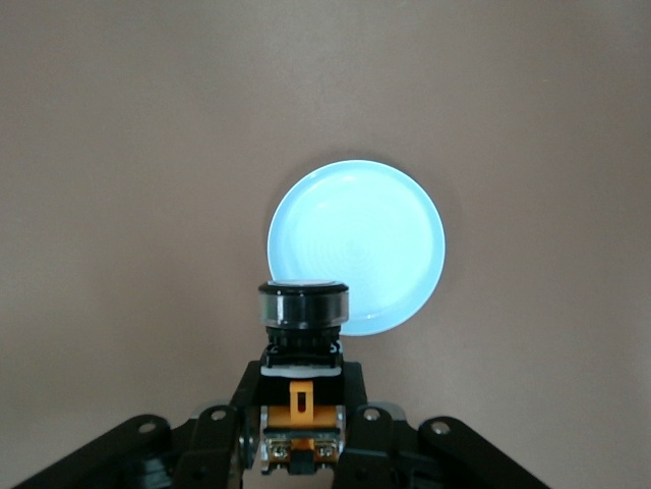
**Straight-line distance, point (262, 161) to the orange switch @ (304, 350)?**
~30.7 cm

**Depth of point (629, 307) from the viewer?**
~44.3 cm

**Estimate the real-world distance between point (627, 182) and point (39, 366).**
~68.9 cm

**distance camera the orange switch @ (304, 350)**
~14.3 cm

**i need the depth for point (39, 366)**
~45.4 cm

**Tell me which of point (294, 410) and point (500, 338) sits nearer to the lens.**
Point (294, 410)

**Distance, point (629, 307) to point (418, 59)?**
~36.2 cm

